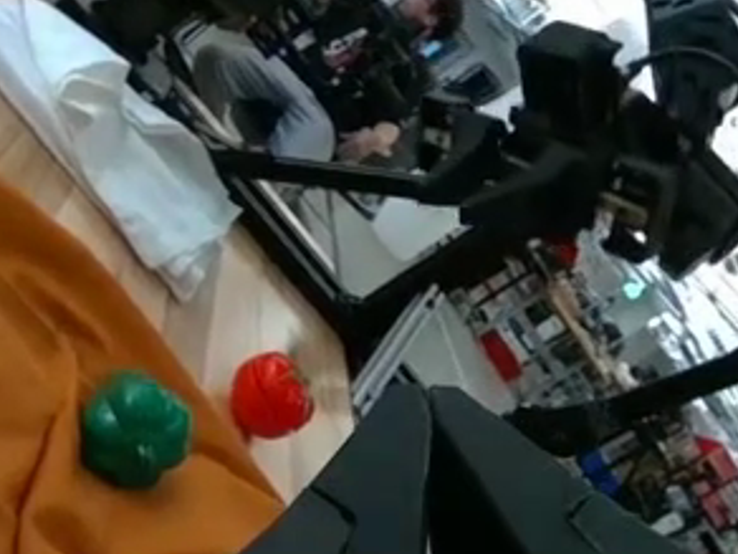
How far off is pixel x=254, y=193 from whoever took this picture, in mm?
850
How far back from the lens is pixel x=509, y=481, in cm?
7.6
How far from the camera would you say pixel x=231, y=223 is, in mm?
750
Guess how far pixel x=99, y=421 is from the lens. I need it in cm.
34.5
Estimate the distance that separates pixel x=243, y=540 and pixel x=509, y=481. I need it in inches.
13.7
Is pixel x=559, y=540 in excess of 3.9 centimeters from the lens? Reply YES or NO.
YES.
